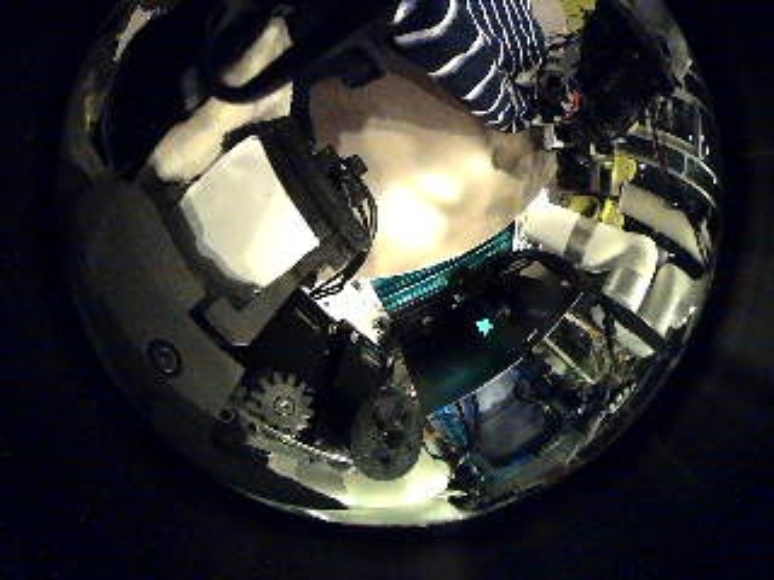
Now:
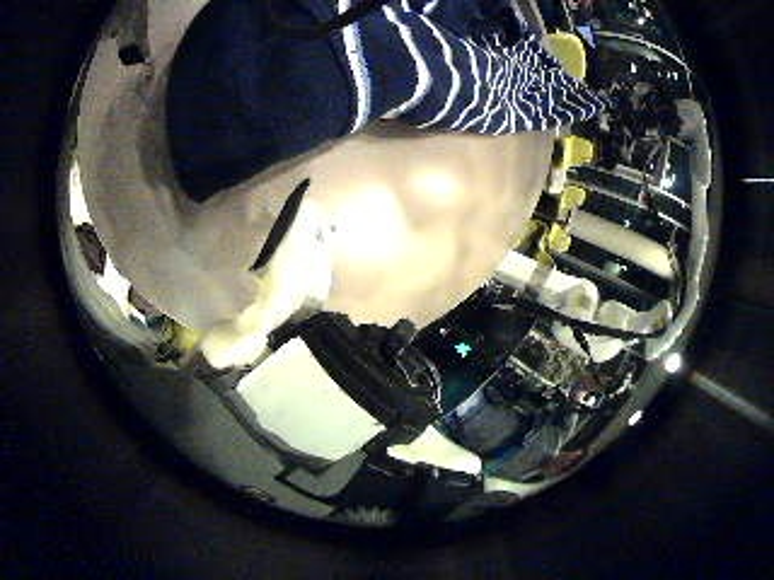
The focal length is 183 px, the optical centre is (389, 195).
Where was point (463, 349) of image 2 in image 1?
[485, 327]
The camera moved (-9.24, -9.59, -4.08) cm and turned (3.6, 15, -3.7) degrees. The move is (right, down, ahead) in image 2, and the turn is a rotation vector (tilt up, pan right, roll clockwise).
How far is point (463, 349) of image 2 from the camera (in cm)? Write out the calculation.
Match in image 1: (485, 327)
Lens distortion: too large to triangulate
Estimated depth ~ 35.3 cm
